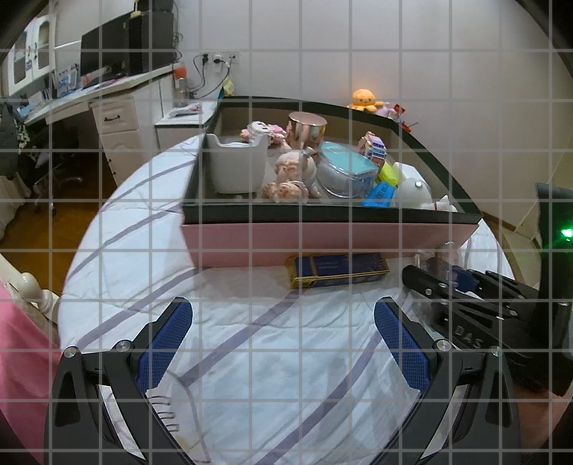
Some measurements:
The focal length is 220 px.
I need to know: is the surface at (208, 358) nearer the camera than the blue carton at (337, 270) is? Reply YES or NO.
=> YES.
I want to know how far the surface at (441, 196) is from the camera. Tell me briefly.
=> 22.2 centimeters.
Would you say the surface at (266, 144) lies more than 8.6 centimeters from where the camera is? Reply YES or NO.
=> YES.
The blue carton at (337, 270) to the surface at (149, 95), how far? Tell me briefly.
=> Roughly 120.0 centimeters.
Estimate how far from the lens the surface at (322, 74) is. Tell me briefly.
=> The camera is 102.9 centimeters from the surface at (322, 74).
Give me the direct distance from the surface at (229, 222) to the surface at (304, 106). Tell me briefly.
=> 24.8 centimeters or so.
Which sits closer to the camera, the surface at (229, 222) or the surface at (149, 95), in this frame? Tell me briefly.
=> That's the surface at (229, 222).
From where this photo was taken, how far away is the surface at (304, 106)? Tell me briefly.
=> It's 28.3 centimeters away.
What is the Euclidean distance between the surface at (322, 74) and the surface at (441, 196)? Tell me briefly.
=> approx 120.5 centimeters
